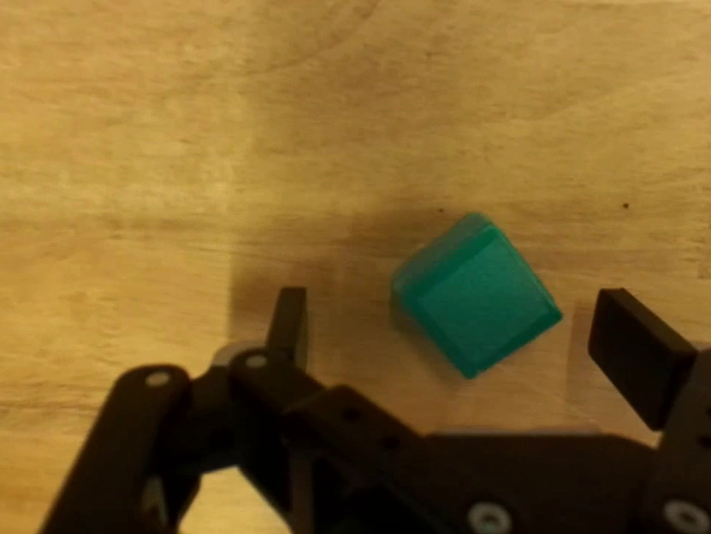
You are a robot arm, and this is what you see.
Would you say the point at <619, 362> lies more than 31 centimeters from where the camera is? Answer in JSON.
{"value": false}
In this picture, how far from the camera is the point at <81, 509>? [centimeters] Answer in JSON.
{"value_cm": 7.6}
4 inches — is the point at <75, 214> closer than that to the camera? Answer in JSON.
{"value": false}
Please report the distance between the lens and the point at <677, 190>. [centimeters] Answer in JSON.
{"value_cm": 16.5}
